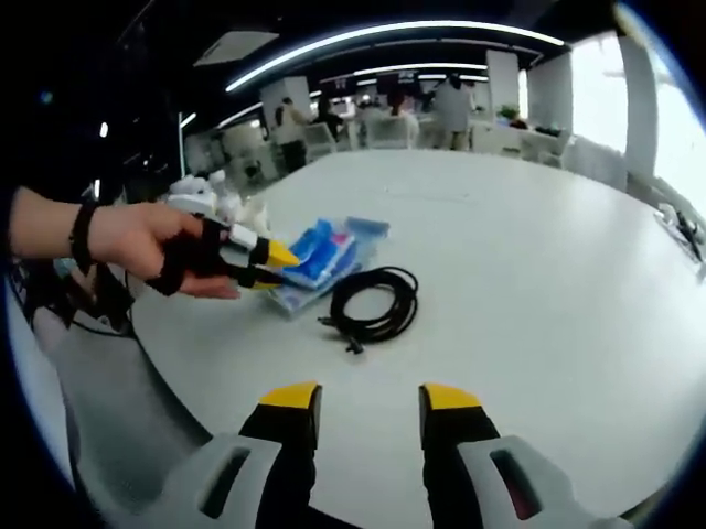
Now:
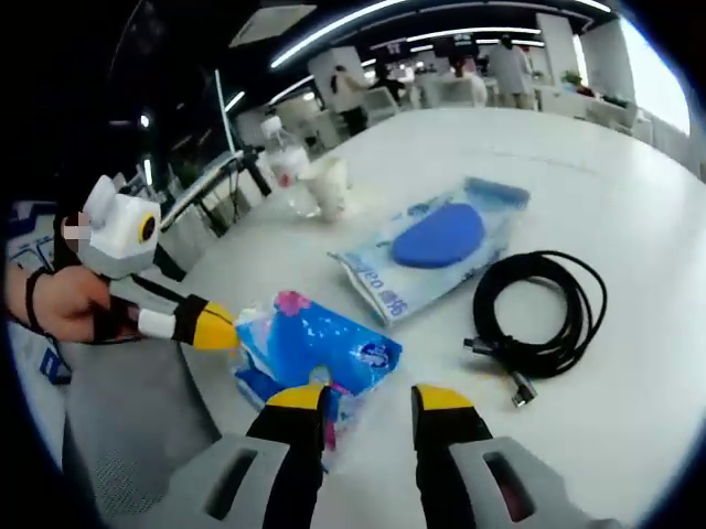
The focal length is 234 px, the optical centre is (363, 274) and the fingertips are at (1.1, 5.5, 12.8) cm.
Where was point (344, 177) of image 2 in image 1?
[265, 221]
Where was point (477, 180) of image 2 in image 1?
[352, 218]
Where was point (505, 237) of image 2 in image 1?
[362, 258]
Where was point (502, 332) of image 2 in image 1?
[344, 314]
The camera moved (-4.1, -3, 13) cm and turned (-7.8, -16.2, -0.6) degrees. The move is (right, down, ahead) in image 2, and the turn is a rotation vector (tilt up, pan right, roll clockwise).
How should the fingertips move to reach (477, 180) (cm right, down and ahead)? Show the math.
Same point in image 1: (352, 218)
Lens distortion: too large to triangulate
Depth by eye ≈ 25.1 cm
Right of the camera ≈ 14.1 cm
Down from the camera ≈ -11.8 cm
Offset = (right, down, depth) − fingertips = (14.1, -11.8, 25.1) − (1.1, 5.5, 12.8) = (13.0, -17.3, 12.3) cm
Would the fingertips close on that exact spot? no
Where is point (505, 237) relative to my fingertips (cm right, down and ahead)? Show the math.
Same point in image 1: (362, 258)
Lens distortion: too large to triangulate
Depth by eye ≈ 19.0 cm
Right of the camera ≈ 13.4 cm
Down from the camera ≈ -3.5 cm
Offset = (right, down, depth) − fingertips = (13.4, -3.5, 19.0) − (1.1, 5.5, 12.8) = (12.3, -9.0, 6.2) cm
Would the fingertips close on that exact spot? no
